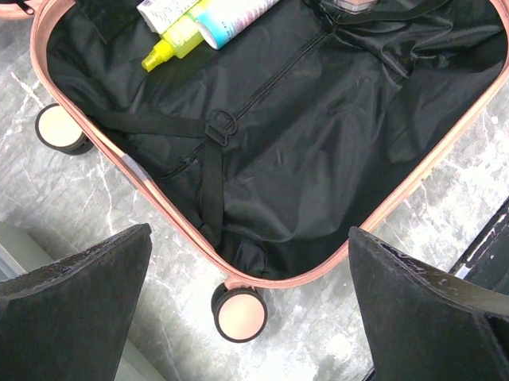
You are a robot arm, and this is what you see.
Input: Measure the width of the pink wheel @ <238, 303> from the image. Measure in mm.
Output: 54 mm
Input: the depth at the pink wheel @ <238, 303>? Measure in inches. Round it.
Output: 13 in
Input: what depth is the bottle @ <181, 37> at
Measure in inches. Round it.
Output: 17 in
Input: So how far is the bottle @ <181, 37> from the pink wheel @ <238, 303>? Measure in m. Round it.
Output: 0.33 m
